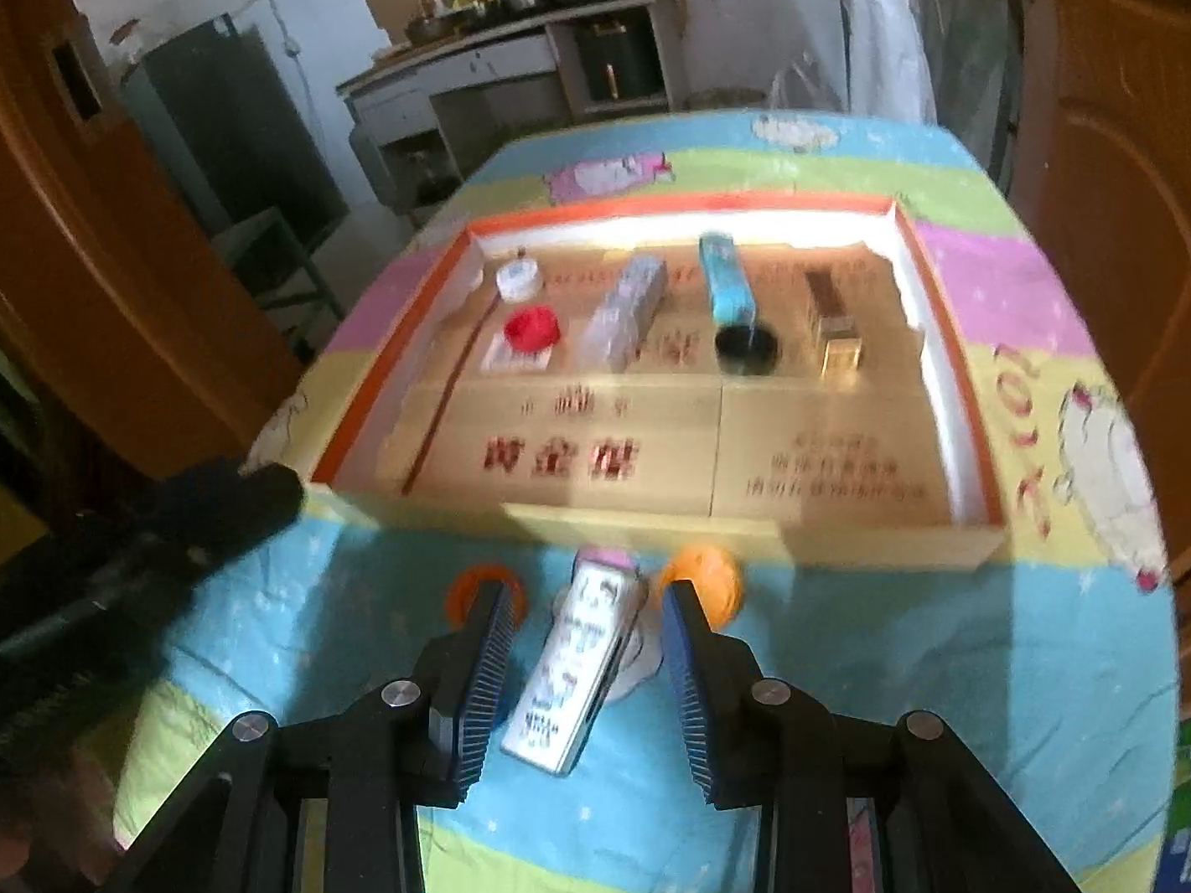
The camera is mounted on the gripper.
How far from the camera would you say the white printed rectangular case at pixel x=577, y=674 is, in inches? Approx. 6.7 inches
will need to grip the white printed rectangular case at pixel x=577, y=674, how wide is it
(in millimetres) Approx. 27 millimetres
